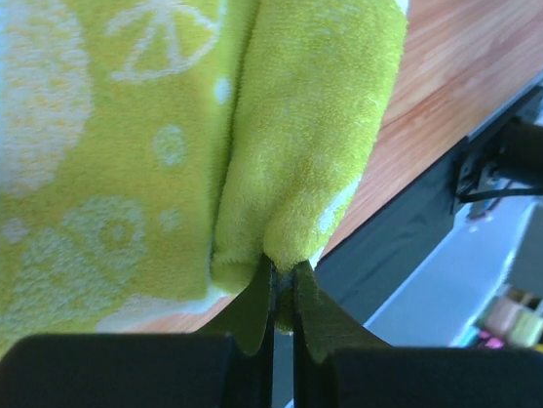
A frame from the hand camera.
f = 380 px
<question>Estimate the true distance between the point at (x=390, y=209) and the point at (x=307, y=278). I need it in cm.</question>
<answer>19.8 cm.</answer>
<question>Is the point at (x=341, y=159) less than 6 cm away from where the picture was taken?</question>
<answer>No.</answer>
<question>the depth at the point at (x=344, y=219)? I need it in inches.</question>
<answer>10.0 in.</answer>
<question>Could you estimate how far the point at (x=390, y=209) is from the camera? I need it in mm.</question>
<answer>292 mm.</answer>
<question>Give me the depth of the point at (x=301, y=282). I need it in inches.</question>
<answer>4.3 in.</answer>
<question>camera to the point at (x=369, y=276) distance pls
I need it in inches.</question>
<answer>12.2 in.</answer>
